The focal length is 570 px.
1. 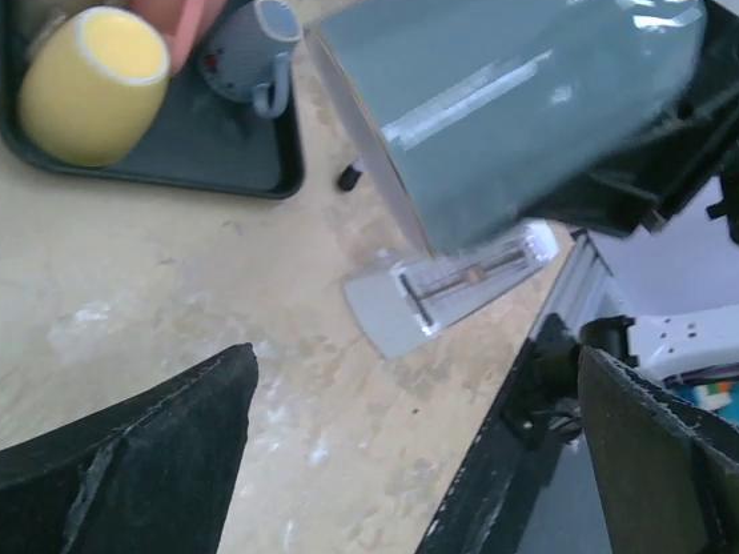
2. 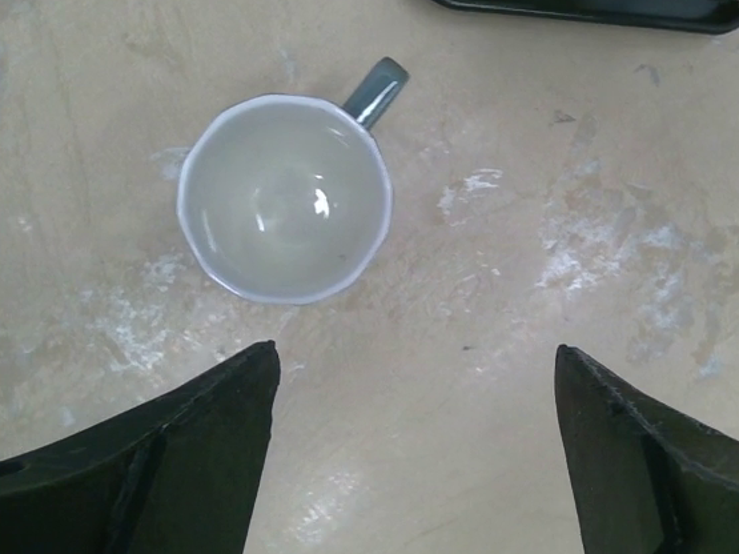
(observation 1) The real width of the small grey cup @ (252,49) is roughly 7cm.
